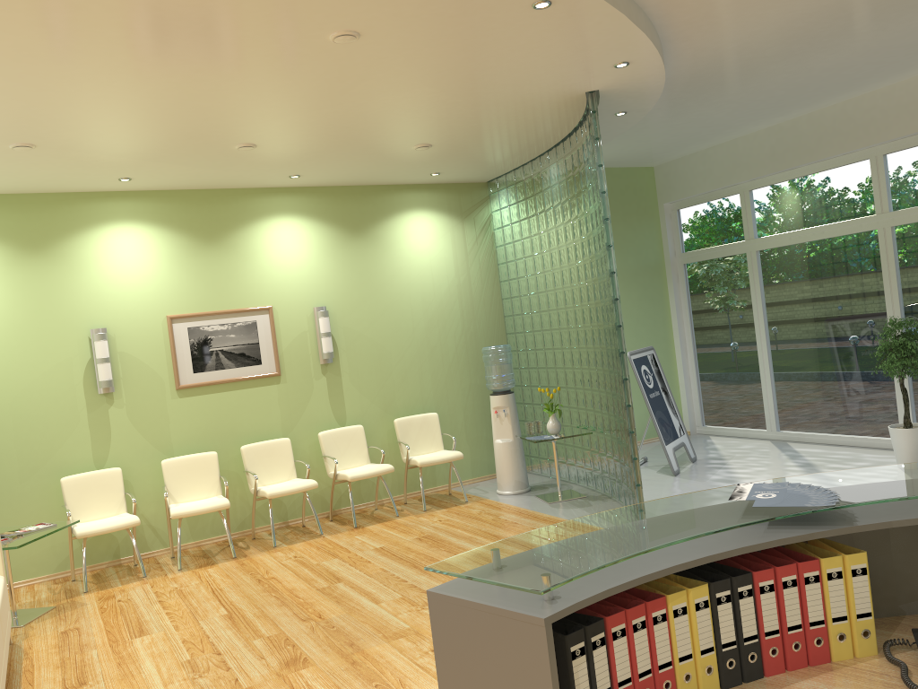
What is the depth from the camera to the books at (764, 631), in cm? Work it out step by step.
Edge pixels: (734, 557), (784, 672)
Actual span across the view ≈ 35.0 cm
Apparent span = √((784 − 734)² + (672 − 557)²) = 125 px
Focal length ≈ 800 px
Depth = focal length × actual span / apparent span = 800 × 35.0 / 125 = 224.0 cm
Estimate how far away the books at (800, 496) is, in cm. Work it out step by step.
Edge pixels: (749, 494), (838, 495)
Actual span across the view ≈ 25.4 cm
Apparent span = √((838 − 749)² + (495 − 494)²) = 89 px
Depth = focal length × actual span / apparent span = 800 × 25.4 / 89 = 228.3 cm
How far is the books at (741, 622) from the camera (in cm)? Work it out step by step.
Edge pixels: (719, 563), (761, 678)
Actual span across the view ≈ 33.8 cm
Apparent span = √((761 − 719)² + (678 − 563)²) = 122 px
Depth = focal length × actual span / apparent span = 800 × 33.8 / 122 = 221.6 cm
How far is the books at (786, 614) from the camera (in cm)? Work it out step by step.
Edge pixels: (752, 552), (805, 667)
Actual span across the view ≈ 35.7 cm
Apparent span = √((805 − 752)² + (667 − 552)²) = 127 px
Depth = focal length × actual span / apparent span = 800 × 35.7 / 127 = 224.9 cm
